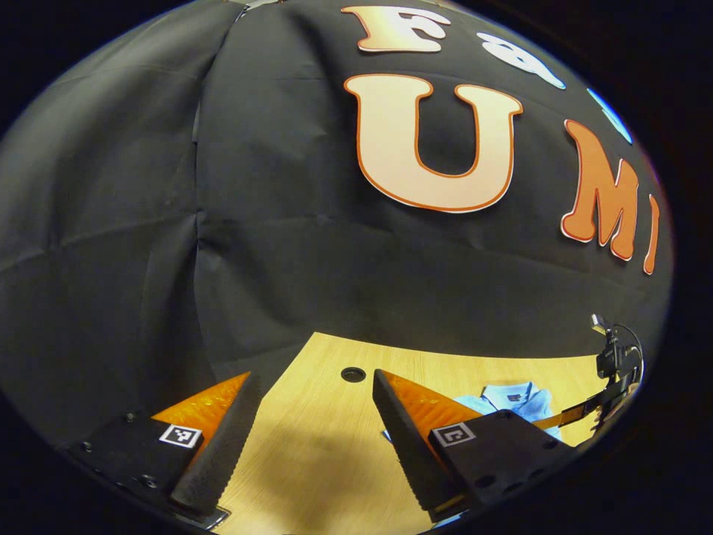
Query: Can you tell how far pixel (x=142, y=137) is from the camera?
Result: 21.5 centimetres
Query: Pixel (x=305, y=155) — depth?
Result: 43.2 centimetres
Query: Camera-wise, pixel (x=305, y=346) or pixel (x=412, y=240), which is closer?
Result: pixel (x=412, y=240)
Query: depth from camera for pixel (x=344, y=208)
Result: 48.2 centimetres
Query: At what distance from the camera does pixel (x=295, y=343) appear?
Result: 57.5 centimetres
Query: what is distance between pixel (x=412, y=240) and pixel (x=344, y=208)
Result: 15.7 centimetres
